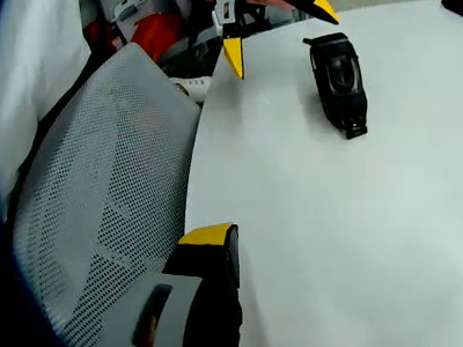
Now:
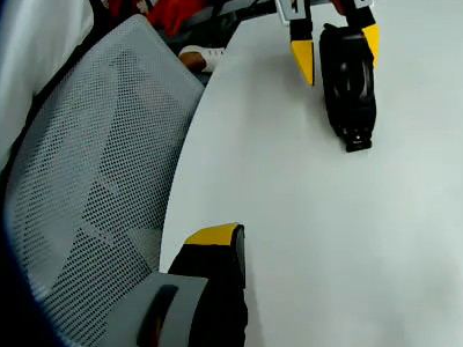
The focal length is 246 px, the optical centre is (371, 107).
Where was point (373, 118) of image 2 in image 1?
[365, 107]
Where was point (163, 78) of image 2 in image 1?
[162, 101]
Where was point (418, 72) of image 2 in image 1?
[394, 68]
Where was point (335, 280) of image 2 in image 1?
[358, 246]
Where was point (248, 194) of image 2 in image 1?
[264, 190]
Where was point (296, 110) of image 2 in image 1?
[294, 113]
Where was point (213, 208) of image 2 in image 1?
[232, 208]
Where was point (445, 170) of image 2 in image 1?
[432, 141]
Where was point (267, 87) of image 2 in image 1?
[262, 99]
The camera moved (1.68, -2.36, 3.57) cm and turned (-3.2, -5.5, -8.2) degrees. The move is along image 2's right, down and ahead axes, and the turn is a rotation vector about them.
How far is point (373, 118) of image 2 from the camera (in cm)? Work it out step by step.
Match in image 1: (365, 107)
Lens distortion: small
Corrected for the turn = (365, 107) rotated by (3.2, 5.5, 8.2) degrees = (390, 94)
Shift in y = 94 - 118 = -24 px
Pixels from centre = 94 - 107 = -13 px
Depth = (focal length · move down - pixels from centre · move ahead) / shift = (246 · (-2.36) - (-13) · 3.57) / (-24) = (-580.56 - (-46.41)) / (-24) = -534.15 / (-24) = 22.3 cm
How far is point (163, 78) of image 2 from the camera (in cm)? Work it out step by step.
Match in image 1: (162, 101)
Lens distortion: too large to triangulate
Depth by eye ≈ 23.8 cm
